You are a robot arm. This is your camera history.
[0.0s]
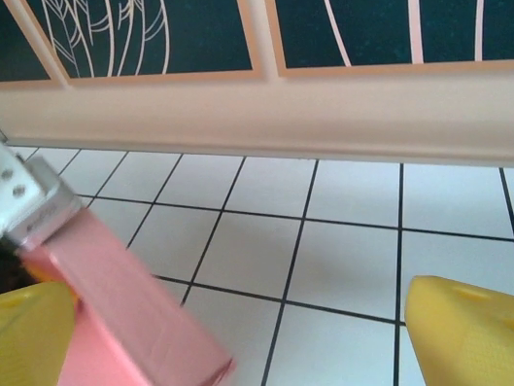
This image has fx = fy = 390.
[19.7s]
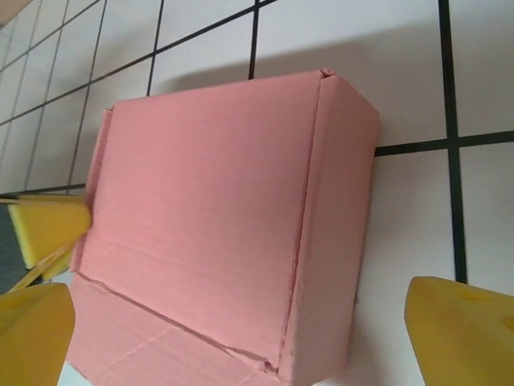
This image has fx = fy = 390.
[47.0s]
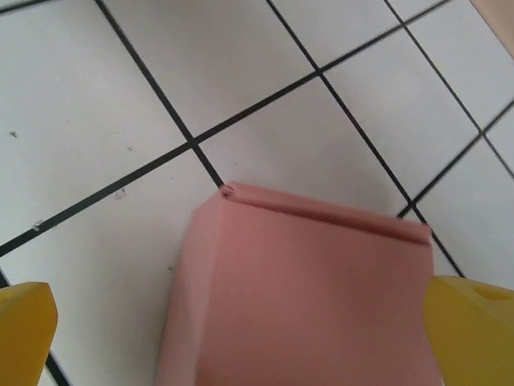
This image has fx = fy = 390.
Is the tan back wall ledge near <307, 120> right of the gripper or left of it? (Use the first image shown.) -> For the tan back wall ledge near <307, 120>, it's right.
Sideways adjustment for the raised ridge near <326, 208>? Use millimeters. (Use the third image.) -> About 39 millimetres right, I think.
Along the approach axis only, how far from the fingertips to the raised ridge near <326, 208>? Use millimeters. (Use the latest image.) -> 67 millimetres or so.
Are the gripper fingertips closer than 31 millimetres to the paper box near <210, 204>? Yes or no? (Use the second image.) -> no
